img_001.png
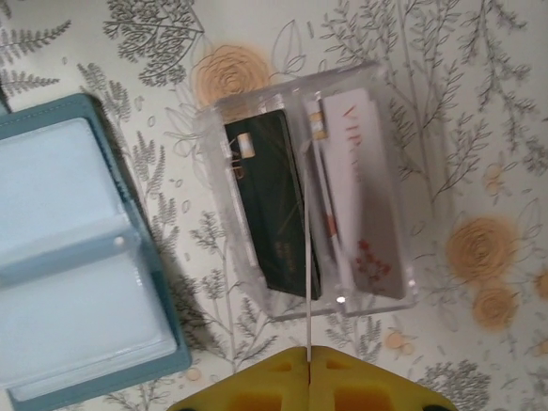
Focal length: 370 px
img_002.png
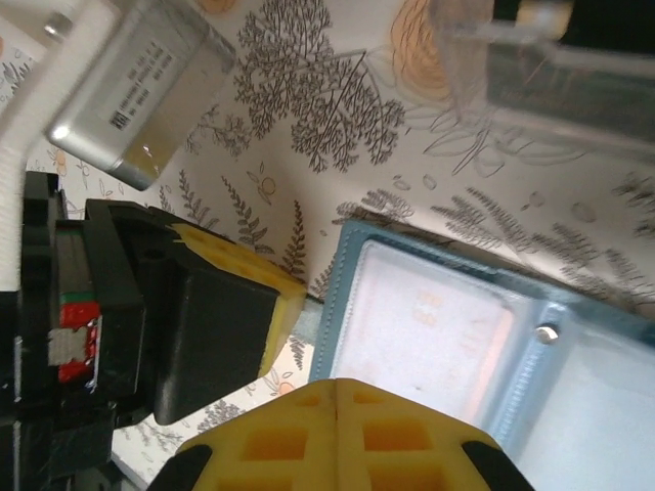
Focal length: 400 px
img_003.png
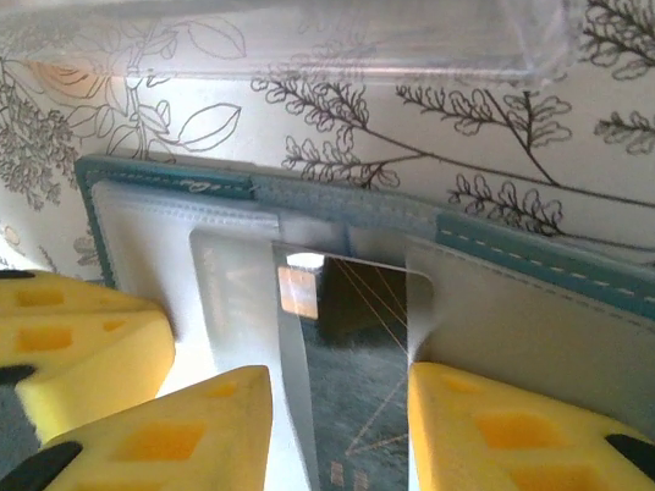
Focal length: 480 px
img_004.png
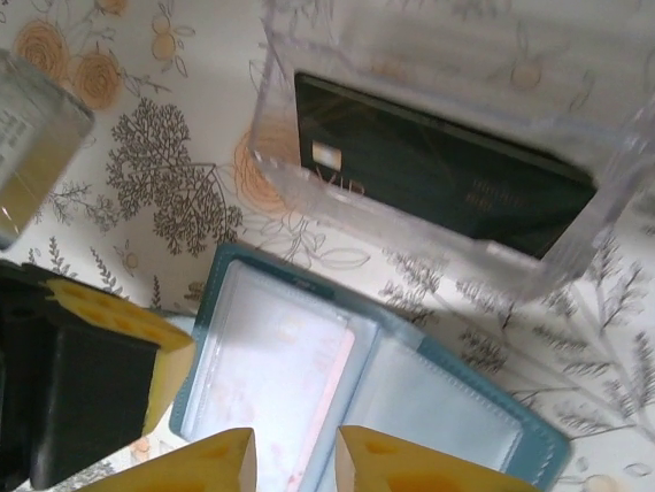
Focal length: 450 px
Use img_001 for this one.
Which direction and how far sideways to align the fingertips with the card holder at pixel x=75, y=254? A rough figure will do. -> Centering the tool tip on the card holder at pixel x=75, y=254 calls for a sideways translation of 12 cm to the left.
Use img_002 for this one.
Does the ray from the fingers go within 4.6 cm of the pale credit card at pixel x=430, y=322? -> yes
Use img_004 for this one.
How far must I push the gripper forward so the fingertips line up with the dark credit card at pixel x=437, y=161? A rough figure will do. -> Ignoring sideways offset, the dark credit card at pixel x=437, y=161 is ahead of the fingertips along the gripper's axis by 6 cm.
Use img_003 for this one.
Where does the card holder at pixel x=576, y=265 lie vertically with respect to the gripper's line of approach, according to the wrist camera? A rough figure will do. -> In the end effector frame, the vertical misalignment between the approach axis and the card holder at pixel x=576, y=265 is 3 cm up.
